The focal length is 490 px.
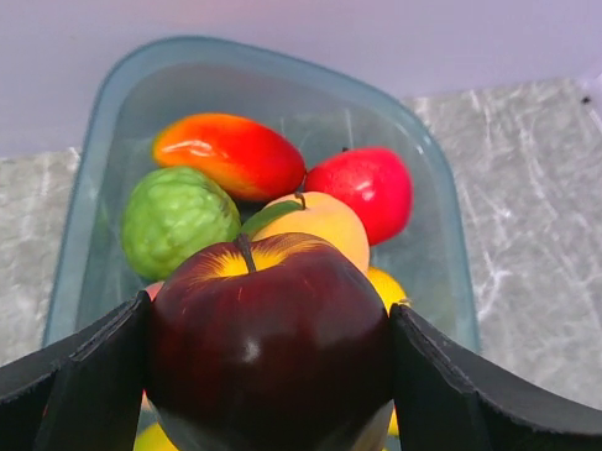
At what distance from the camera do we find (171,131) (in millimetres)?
319

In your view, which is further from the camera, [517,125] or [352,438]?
[517,125]

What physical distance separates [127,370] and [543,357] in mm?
397

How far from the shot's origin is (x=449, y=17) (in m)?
0.402

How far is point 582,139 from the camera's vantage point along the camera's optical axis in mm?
562

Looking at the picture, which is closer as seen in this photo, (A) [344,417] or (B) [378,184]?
(A) [344,417]

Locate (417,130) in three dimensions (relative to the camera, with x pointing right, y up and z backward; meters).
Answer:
(0.087, 0.071, -0.370)

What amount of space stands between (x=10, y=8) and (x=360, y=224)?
0.221 metres

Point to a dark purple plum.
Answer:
(266, 365)

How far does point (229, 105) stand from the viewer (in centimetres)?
34.8

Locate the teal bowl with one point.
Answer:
[99,141]

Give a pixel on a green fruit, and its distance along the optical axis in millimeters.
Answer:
(178, 219), 269 millimeters

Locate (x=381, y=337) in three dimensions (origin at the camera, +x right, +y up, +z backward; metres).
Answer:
(0.021, -0.029, -0.124)

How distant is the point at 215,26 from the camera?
0.313m

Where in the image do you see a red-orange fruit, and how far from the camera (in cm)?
(226, 152), 32.1 cm

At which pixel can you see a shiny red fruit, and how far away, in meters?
(364, 189), 0.329 meters

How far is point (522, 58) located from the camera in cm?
51.4

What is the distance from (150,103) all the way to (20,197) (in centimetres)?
11.5

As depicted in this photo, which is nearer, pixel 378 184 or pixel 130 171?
pixel 130 171

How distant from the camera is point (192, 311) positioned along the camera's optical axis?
0.385ft

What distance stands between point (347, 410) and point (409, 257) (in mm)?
312

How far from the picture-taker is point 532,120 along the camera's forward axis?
0.546m
